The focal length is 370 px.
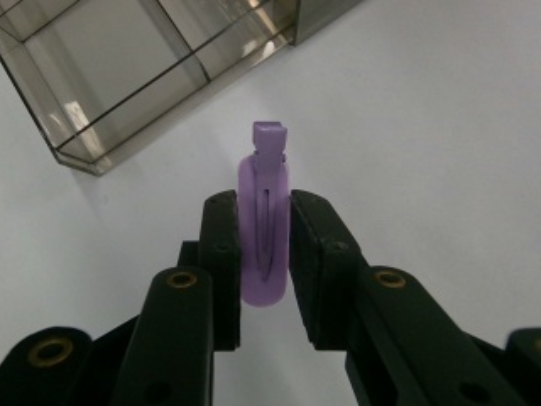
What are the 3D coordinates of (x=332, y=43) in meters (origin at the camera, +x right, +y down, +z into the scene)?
(0.026, -0.069, 0.161)

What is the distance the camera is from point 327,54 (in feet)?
0.527

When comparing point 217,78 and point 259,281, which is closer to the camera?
point 259,281

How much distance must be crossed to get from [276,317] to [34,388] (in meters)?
0.110

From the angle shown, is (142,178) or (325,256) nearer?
(325,256)

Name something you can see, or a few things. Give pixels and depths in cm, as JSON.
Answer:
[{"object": "purple hair clip", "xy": [264, 232], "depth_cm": 9.3}]

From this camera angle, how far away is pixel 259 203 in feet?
0.299

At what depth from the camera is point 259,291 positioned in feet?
0.312

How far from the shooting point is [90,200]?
15.5 centimetres

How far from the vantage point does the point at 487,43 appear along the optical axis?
6.33 inches

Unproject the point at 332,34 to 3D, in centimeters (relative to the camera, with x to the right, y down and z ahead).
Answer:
(2.6, -7.3, 16.2)

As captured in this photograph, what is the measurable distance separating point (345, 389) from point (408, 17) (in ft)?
0.510

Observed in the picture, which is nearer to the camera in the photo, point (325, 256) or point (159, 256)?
point (325, 256)

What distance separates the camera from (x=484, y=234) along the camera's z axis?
15.3 cm

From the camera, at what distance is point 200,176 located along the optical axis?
0.510 ft

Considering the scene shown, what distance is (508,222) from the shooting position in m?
0.153

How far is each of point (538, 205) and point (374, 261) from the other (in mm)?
67

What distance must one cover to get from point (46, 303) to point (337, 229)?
0.446ft
